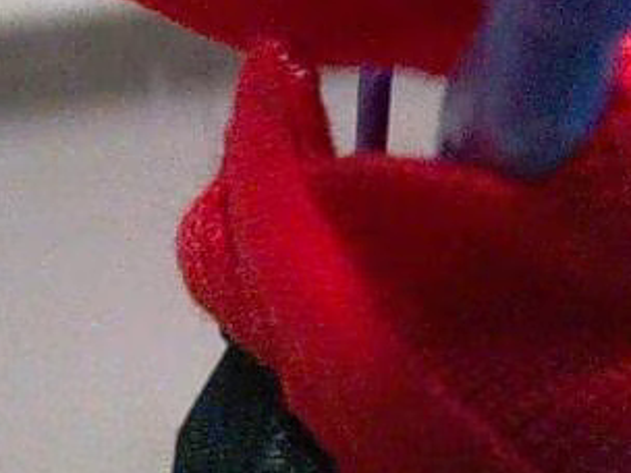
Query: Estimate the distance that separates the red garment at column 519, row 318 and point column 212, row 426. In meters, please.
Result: 0.029 metres.
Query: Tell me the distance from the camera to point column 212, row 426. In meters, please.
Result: 0.071 metres.
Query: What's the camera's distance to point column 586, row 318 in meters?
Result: 0.054 metres.
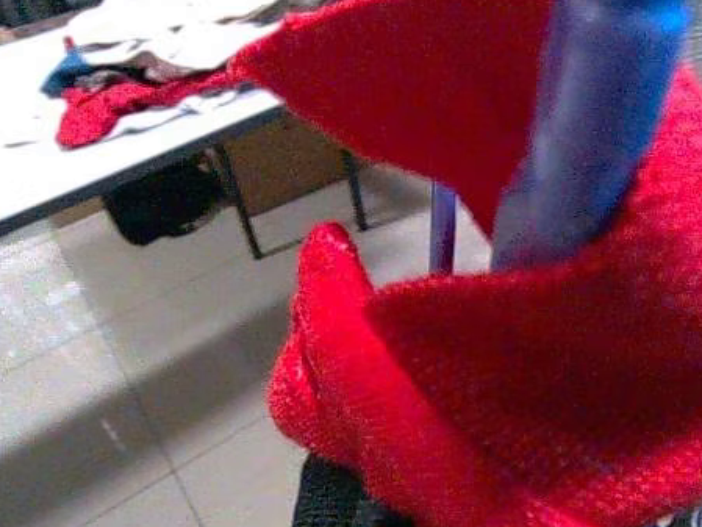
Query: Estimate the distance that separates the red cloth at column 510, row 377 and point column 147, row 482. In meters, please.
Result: 1.215 metres.
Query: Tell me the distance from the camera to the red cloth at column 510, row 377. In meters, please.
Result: 0.053 metres.
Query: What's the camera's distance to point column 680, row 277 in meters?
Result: 0.048 metres.
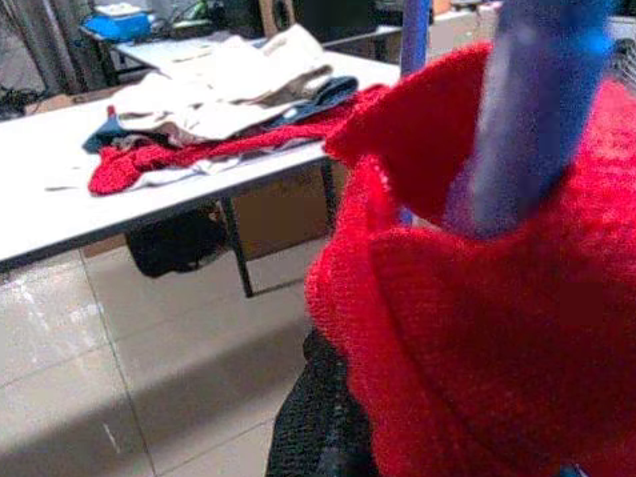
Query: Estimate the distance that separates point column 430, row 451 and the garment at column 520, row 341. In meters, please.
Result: 0.014 metres.
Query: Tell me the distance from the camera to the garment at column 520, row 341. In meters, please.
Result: 0.051 metres.
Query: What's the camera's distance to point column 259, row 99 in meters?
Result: 0.877 metres.
